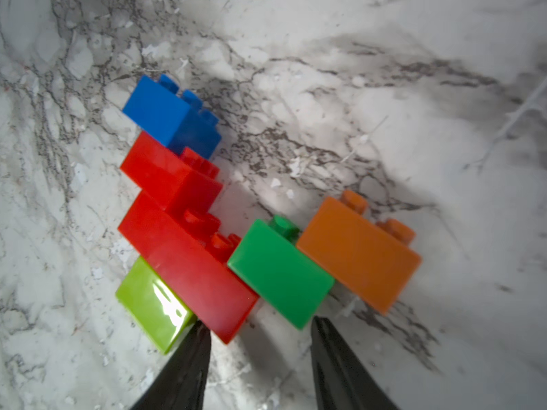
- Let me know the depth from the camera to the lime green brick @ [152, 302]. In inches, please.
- 3.5 in from the camera.
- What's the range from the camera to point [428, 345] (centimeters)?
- 9.3 cm from the camera.
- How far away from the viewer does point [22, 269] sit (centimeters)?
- It's roughly 14.1 cm from the lens.
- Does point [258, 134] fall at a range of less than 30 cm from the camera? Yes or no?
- yes
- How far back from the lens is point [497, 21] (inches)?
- Point [497, 21] sits about 4.0 in away.
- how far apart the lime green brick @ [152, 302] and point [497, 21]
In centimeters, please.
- Best guess: 17.8 cm.
